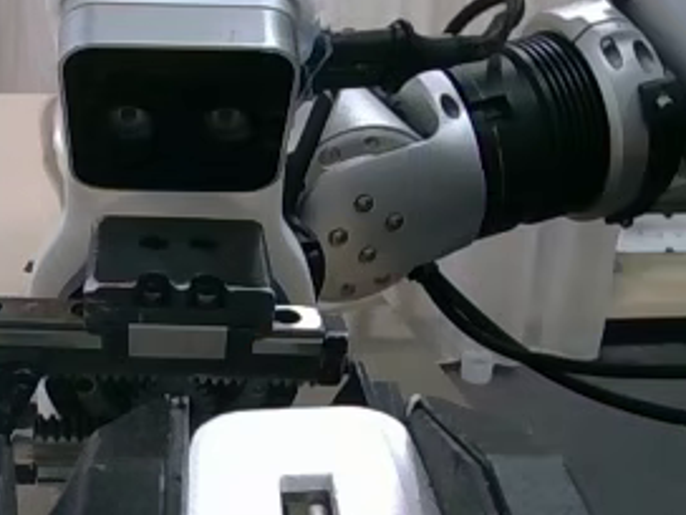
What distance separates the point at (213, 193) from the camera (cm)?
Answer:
18.7 cm
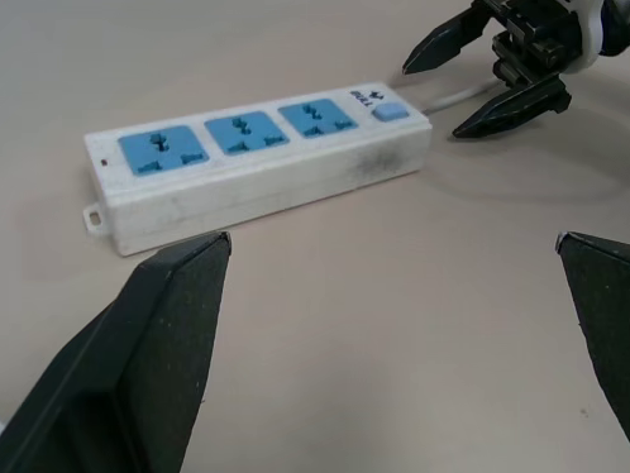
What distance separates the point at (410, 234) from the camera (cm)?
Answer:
25.7 cm
